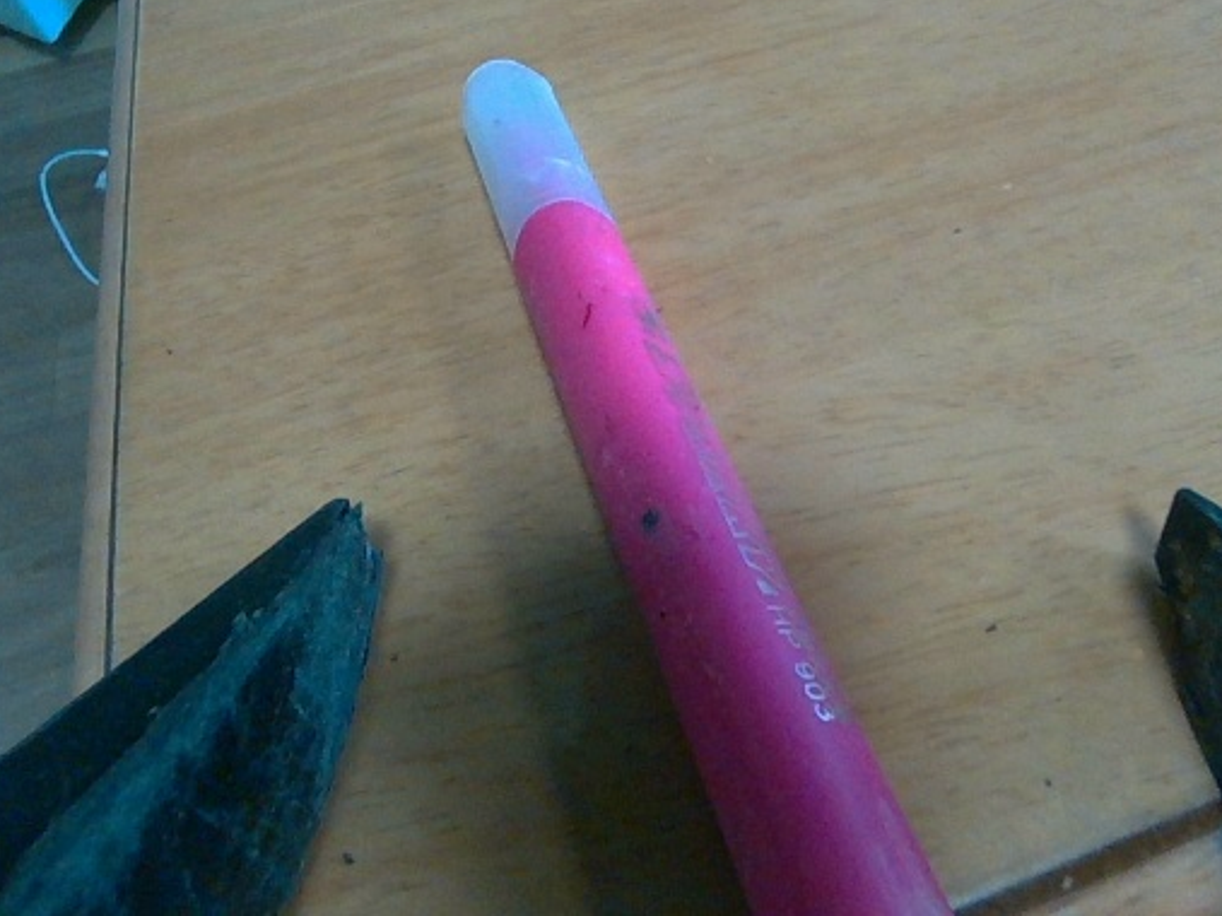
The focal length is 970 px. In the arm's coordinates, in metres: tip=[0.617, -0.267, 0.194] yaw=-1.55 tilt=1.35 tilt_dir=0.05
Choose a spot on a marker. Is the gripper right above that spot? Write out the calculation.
Marker: at (818, 832)
Going straight down, the gripper lands at: (757, 526)
Gap right in the image ~ 0.002 m
Gap up in the image ~ -0.031 m
Image right, in the arm's axes = (cos(yaw), sin(yaw)) = (cos(-1.55), sin(-1.55)) = (0.021, -1.000)
Image up, in the arm's axes = (-sin(yaw), cos(yaw)) = (1.000, 0.021)
Move = gap right * image right + gap up * image up = 0.002 * (0.021, -1.000) + (-0.031) * (1.000, 0.021) = (-0.031, -0.003) m
Target = tip + move = (0.617, -0.267) + (-0.031, -0.003) = (0.586, -0.270) m
Distance to move = sqrt((-0.031)**2 + (-0.003)**2) = 0.031 m
Lined up (within 0.02 m)? 0.031 >= 0.02, so no
